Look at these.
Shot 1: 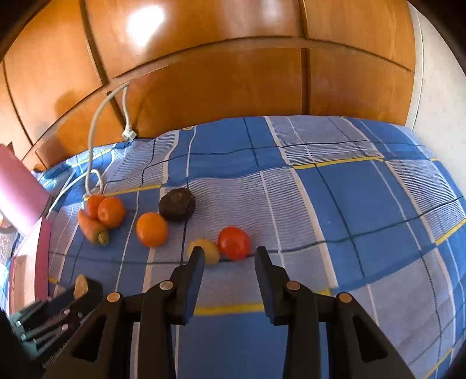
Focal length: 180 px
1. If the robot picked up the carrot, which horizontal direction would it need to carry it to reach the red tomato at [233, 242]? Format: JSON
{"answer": "right"}
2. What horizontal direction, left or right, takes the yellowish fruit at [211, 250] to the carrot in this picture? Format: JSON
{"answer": "left"}
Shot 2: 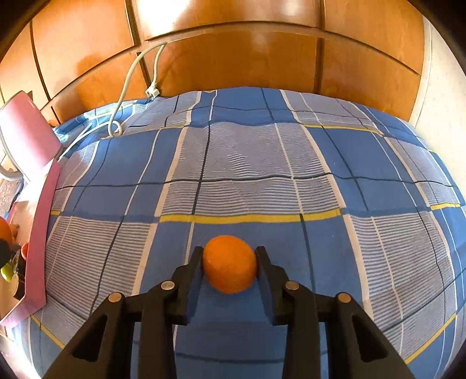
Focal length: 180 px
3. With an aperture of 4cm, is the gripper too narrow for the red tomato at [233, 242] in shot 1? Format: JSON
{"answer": false}
